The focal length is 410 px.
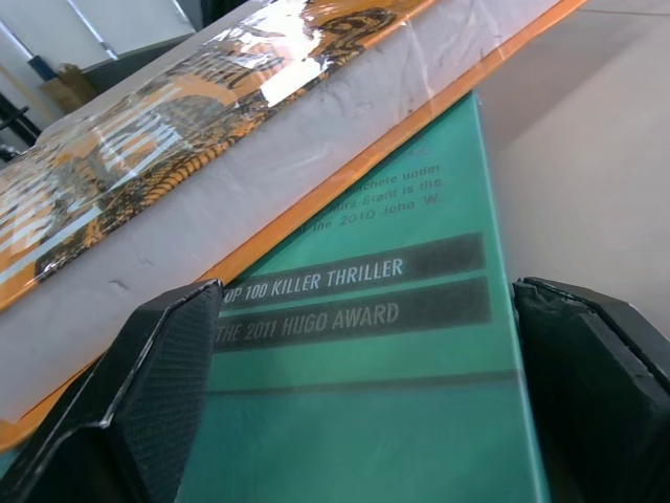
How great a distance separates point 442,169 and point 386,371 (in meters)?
0.061

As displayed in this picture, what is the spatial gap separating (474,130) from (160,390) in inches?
4.23

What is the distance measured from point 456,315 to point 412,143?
67mm

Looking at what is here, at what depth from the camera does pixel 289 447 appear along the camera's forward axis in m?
0.081

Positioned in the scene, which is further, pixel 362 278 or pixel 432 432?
pixel 362 278

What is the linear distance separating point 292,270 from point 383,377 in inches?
1.71

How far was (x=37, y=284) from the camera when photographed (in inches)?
3.80

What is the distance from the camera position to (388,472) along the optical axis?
0.226 feet

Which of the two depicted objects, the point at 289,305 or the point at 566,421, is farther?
the point at 289,305

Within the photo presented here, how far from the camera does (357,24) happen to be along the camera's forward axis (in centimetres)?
13.5

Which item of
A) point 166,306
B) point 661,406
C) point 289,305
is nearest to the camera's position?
point 661,406

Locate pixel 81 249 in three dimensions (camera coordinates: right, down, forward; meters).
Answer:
(-0.059, 0.000, 0.098)

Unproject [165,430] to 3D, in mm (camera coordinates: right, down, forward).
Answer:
(-27, 30, 68)

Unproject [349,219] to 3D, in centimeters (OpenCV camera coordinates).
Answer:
(0.6, -0.9, 11.7)

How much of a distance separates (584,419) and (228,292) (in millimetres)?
89

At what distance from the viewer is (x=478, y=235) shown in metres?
0.092

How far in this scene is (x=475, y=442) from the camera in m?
0.068

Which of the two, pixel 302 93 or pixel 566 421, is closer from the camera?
pixel 566 421

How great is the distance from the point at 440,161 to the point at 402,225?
0.088ft

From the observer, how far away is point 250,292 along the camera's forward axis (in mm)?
114

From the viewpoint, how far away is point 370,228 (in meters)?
0.110

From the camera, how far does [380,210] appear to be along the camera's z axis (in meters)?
0.114

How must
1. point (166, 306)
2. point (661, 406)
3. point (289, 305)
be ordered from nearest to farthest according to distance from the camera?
1. point (661, 406)
2. point (166, 306)
3. point (289, 305)
